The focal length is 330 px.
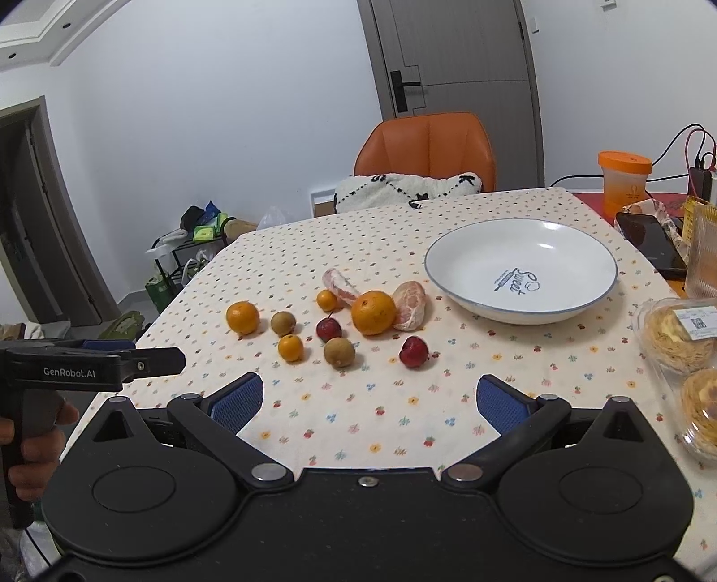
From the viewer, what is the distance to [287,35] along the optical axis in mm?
1374

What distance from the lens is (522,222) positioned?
0.388 m

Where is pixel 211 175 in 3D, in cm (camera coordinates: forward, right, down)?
(183.2, -98.2, -75.1)

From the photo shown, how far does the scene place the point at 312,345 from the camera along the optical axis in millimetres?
324

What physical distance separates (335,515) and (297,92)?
1.938 metres

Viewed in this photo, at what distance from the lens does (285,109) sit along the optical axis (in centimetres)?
161.2

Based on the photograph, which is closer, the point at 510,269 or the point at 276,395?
the point at 276,395

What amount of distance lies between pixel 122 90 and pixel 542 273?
2602 mm

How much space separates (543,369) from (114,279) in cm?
308.8

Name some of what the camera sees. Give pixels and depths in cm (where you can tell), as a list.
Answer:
- plate (470,296)
- phone (649,236): 33.6 cm

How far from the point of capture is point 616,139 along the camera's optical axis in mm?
877

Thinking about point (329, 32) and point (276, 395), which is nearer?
point (276, 395)

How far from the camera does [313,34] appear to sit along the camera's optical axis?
1372 millimetres

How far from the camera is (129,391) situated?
1.003 feet

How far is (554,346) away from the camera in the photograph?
0.253 m

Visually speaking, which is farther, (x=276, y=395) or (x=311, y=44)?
(x=311, y=44)

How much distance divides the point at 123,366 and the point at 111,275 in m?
2.929

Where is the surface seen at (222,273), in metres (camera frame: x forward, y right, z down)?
(0.540, -0.254, -0.039)
